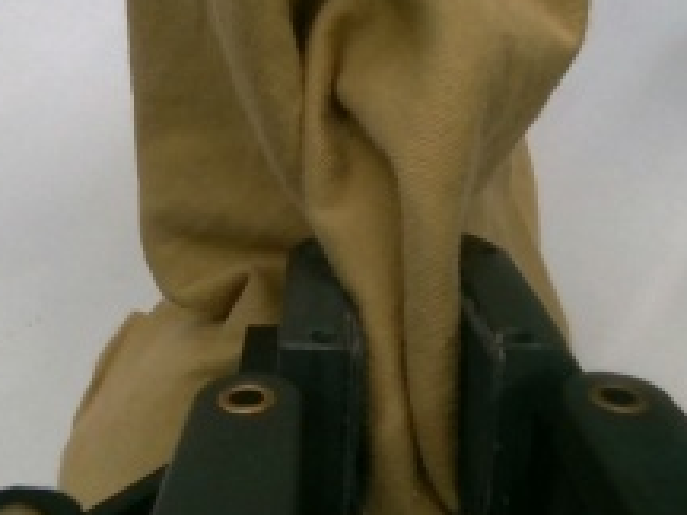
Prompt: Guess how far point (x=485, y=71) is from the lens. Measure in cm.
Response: Around 8.0 centimetres.

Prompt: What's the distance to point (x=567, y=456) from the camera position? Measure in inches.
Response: Around 2.8 inches.

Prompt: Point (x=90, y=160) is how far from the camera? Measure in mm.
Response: Around 254 millimetres.

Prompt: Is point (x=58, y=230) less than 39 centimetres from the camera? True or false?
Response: True.

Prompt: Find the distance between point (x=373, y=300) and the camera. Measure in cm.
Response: Around 8.8 centimetres.

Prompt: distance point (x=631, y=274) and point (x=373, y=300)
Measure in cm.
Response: Around 17.5 centimetres.

